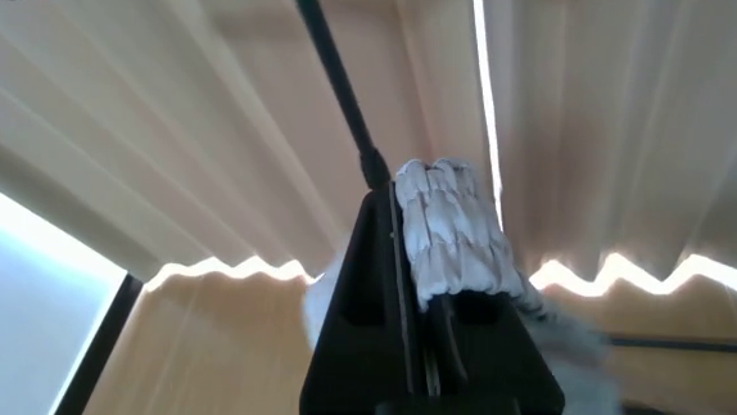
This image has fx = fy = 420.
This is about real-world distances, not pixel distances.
[INFO] distance between the spot at pixel (542, 158) and the spot at pixel (613, 122): 136 millimetres
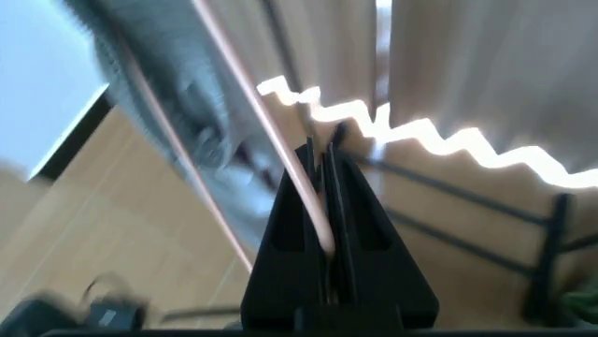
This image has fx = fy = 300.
[INFO] distance between the spot at pixel (401, 145) and the spot at pixel (489, 173): 284 millimetres
